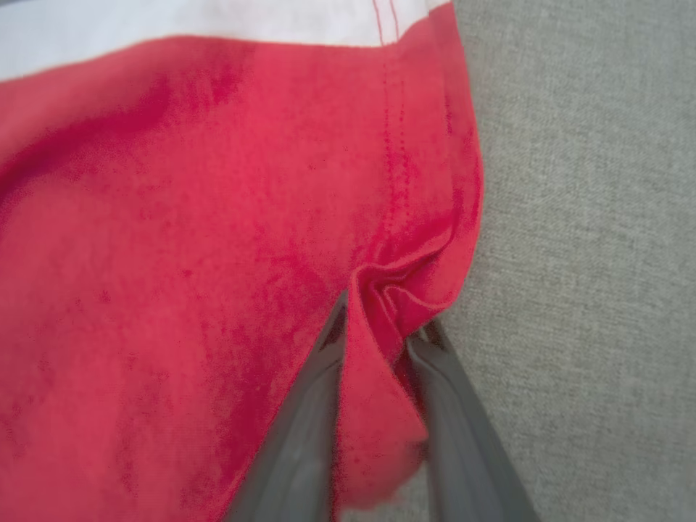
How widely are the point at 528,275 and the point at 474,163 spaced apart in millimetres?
37

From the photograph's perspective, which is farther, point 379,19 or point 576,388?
point 379,19

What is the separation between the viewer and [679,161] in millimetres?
98

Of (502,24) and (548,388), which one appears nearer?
(548,388)

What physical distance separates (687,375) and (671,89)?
0.092 metres

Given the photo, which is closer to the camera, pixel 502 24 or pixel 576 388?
pixel 576 388

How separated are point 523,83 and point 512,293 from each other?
6.9 cm

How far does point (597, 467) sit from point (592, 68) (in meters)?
0.125

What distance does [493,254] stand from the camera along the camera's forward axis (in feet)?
0.330

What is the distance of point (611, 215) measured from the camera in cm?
9.8

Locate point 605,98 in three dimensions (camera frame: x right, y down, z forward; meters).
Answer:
(0.082, -0.053, 0.106)

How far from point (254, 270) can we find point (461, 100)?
0.266 feet

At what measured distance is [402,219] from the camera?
103 millimetres

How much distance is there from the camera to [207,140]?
11.6cm

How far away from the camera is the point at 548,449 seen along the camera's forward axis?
8.9cm

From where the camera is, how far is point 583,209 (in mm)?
99

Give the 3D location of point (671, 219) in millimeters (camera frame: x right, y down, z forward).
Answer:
(98, -13, 95)

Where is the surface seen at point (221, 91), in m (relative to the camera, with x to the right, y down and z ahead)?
(-0.038, -0.052, 0.118)

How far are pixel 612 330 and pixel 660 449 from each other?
37 mm

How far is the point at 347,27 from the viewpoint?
0.397ft

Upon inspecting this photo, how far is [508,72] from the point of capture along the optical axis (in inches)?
4.41
